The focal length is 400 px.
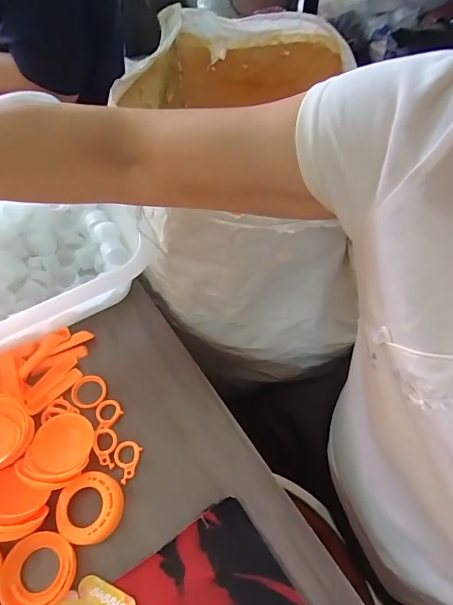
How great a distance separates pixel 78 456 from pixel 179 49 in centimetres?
54.3

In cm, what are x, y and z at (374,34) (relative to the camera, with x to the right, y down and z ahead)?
(69.9, -127.0, 191.8)

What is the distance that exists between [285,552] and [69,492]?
196 millimetres

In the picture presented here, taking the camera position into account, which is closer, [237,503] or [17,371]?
[237,503]

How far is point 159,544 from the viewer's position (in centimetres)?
34.8

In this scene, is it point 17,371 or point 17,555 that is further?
point 17,371

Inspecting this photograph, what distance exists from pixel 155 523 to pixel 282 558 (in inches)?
4.46

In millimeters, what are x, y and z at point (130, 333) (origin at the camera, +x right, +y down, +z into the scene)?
(-110, 35, 466)

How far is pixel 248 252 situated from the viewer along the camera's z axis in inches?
15.91

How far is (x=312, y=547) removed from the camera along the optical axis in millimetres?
352

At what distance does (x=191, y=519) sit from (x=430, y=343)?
0.262 meters

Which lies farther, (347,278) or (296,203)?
(347,278)

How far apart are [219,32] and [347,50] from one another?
0.186 m

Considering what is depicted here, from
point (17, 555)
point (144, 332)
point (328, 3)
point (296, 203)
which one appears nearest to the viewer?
point (296, 203)

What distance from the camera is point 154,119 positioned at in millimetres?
285

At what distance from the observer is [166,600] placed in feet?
1.078

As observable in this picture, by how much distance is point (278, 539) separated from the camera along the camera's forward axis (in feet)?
1.156

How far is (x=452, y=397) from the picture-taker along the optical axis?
21.5cm

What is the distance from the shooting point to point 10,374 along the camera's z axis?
41.2cm

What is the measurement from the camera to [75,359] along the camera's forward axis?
44.2 centimetres

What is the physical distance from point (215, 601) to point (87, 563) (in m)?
0.112

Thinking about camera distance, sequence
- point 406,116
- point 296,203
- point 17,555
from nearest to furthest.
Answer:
point 406,116
point 296,203
point 17,555

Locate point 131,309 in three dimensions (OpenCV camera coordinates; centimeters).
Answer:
(-11.3, 0.8, 48.2)
